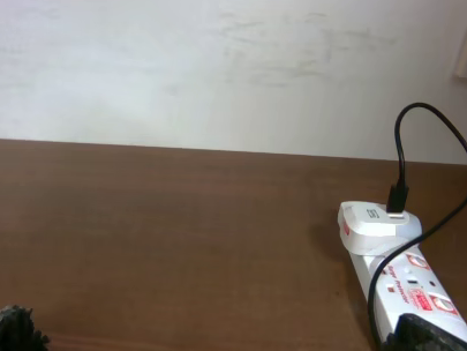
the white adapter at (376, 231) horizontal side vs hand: right
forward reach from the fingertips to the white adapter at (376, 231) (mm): 227
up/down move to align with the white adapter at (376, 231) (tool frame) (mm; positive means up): -105
